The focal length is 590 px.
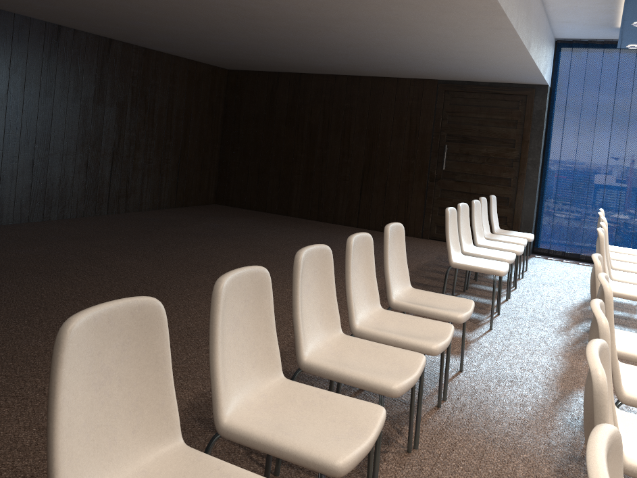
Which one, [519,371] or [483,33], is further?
[483,33]

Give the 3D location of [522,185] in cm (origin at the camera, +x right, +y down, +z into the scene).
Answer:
(294, -77, 851)

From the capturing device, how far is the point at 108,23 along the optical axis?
656cm

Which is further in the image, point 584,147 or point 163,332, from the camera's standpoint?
point 584,147

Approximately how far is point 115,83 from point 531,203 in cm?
614

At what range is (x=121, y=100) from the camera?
8.24 m

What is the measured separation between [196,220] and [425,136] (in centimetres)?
370

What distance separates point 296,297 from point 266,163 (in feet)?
26.1

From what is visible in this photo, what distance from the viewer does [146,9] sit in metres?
5.49

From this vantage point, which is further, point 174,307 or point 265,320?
point 174,307

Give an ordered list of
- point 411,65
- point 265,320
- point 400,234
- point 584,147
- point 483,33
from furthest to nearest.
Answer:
1. point 584,147
2. point 411,65
3. point 483,33
4. point 400,234
5. point 265,320

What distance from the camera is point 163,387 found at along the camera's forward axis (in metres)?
1.74

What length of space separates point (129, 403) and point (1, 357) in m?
2.13

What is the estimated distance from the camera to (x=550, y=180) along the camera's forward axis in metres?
8.56

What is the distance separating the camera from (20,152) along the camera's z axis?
6.96 m

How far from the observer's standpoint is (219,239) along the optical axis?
750 centimetres

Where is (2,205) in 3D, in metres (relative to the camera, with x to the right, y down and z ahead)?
(-3.69, -0.39, 6.91)

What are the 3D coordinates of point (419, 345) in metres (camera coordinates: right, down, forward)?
(0.47, 0.49, 2.87)

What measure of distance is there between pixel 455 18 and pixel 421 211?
478 centimetres

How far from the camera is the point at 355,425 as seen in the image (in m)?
2.04

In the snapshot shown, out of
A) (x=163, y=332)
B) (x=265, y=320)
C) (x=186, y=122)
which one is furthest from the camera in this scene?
(x=186, y=122)

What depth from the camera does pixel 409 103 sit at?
9.06 meters

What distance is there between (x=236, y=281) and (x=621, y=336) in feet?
7.79
